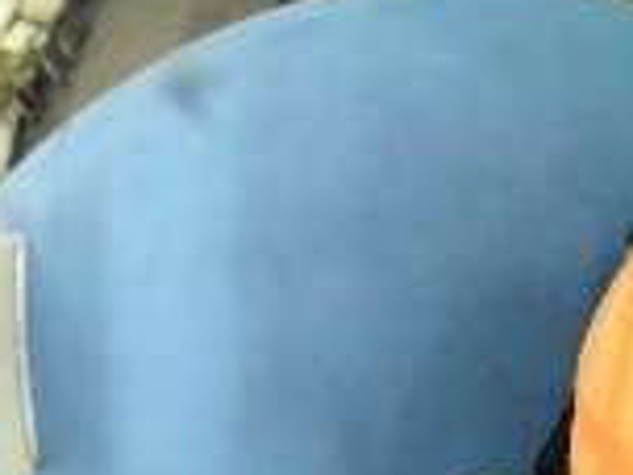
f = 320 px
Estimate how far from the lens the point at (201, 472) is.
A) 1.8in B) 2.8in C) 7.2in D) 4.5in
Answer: D
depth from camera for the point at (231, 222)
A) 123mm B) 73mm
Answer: A
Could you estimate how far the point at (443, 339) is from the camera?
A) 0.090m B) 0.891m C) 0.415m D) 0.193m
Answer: A
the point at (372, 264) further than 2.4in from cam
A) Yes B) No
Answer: A
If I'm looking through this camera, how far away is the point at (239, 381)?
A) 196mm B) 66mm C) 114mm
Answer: C
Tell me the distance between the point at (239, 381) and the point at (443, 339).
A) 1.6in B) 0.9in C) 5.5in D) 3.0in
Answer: D
